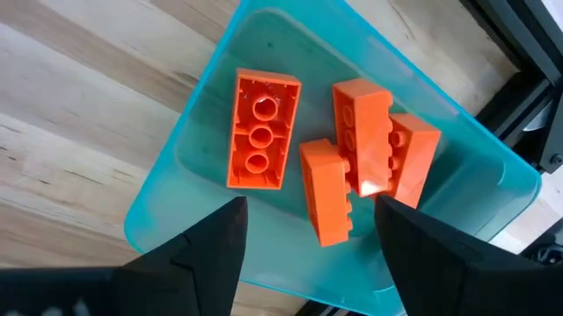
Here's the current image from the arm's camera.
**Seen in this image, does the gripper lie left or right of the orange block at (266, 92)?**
Right

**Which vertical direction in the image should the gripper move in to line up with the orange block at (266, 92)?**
Up

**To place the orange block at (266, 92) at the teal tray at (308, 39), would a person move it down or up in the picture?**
Up

